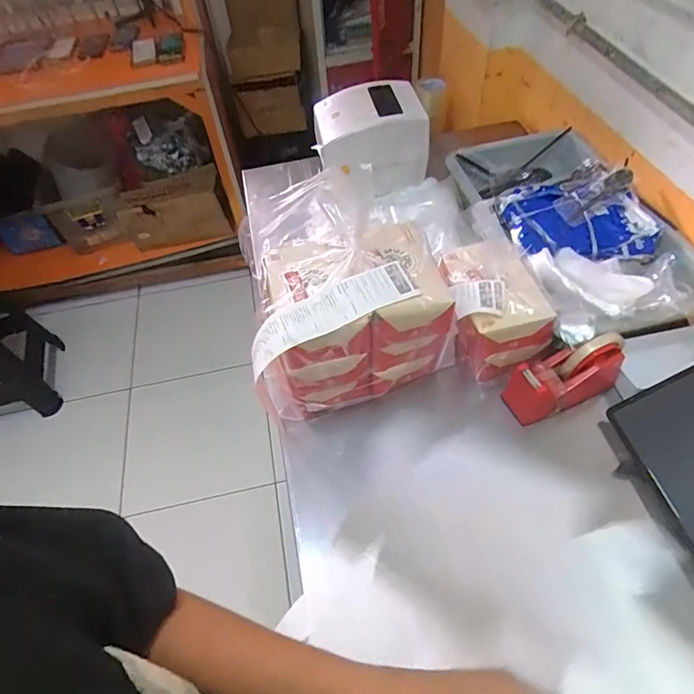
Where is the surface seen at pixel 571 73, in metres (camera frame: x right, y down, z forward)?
(0.446, -0.544, 0.945)

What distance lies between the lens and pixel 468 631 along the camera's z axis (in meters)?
0.371

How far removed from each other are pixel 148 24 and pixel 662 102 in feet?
4.393

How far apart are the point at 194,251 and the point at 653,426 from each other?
6.059ft

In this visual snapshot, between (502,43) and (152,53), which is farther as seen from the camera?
(152,53)

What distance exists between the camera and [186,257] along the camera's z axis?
6.787ft

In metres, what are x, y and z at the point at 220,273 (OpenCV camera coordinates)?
(-0.592, -0.344, 2.229)

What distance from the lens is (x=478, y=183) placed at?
948 millimetres

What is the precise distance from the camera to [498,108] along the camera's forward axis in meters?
1.147

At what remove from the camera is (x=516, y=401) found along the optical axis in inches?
26.33

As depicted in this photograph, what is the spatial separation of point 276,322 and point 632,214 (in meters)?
0.619

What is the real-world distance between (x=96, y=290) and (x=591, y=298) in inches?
78.56

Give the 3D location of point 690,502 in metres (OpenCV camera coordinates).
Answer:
(0.418, 0.189, 0.578)

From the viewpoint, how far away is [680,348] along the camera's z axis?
28.59 inches

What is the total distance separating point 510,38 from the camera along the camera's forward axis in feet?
3.350

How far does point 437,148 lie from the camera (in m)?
1.287

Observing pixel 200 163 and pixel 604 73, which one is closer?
pixel 604 73

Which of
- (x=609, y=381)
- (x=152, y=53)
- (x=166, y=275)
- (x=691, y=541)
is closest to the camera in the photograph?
(x=691, y=541)

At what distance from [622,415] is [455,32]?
3.129ft

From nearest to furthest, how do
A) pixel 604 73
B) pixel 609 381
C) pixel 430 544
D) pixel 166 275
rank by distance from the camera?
pixel 430 544, pixel 609 381, pixel 604 73, pixel 166 275

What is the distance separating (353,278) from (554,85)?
2.468ft

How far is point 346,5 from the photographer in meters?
1.452

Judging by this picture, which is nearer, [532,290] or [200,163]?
[532,290]
